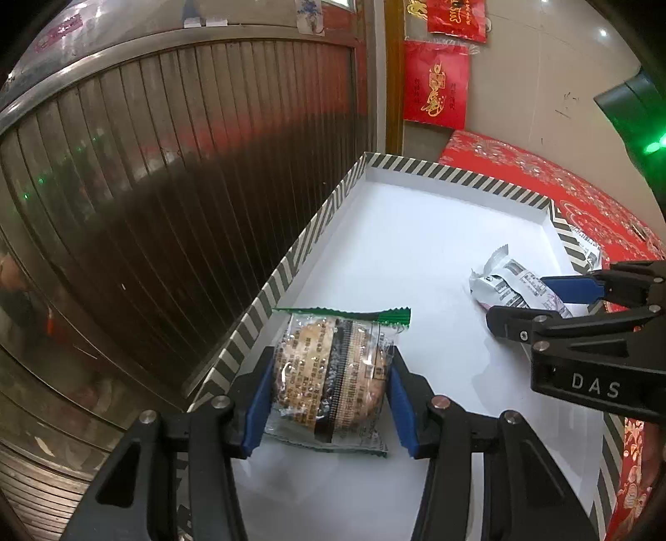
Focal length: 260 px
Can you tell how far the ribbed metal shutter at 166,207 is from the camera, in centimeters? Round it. 22 cm
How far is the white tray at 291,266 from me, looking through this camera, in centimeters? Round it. 15 cm
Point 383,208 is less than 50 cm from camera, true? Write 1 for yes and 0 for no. 1
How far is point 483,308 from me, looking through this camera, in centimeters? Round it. 15 cm
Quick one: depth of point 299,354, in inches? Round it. 4 in
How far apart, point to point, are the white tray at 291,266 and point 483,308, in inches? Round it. 5 in
